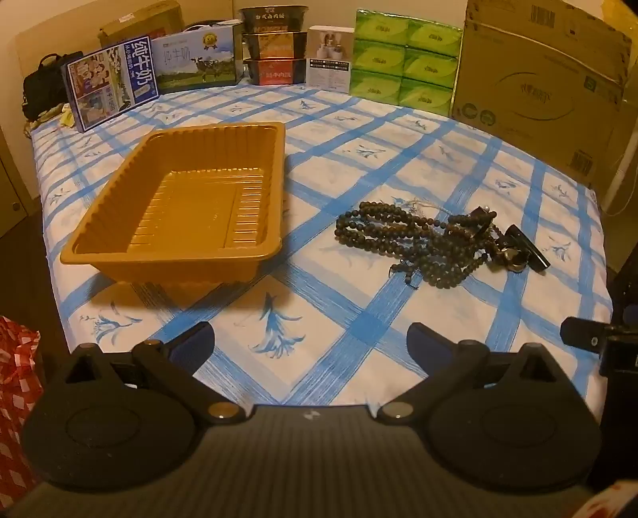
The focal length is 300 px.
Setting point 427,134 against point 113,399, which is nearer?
point 113,399

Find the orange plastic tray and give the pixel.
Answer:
[119, 191]

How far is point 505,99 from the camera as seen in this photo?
0.51m

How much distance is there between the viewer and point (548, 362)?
66 millimetres

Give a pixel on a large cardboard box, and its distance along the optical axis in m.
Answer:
(538, 80), 0.419 m

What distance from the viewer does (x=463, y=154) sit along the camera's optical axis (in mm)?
499

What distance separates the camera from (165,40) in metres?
0.66

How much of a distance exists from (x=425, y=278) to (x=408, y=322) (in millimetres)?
59

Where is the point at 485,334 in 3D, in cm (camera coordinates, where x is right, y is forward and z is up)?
(16.6, 23.9, -7.8)

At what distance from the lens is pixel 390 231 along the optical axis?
32.7 cm

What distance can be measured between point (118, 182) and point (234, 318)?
220 mm

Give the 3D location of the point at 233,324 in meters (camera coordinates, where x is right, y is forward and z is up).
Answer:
(-0.067, 0.245, -0.062)

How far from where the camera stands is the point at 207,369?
213mm

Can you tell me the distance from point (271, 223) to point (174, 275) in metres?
0.10

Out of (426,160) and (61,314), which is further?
(426,160)

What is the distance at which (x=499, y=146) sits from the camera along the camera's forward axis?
534mm

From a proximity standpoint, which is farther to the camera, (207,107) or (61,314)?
(207,107)

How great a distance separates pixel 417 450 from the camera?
47 millimetres

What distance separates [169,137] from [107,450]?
1.428 feet

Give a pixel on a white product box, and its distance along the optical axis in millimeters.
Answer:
(328, 57), 673 millimeters
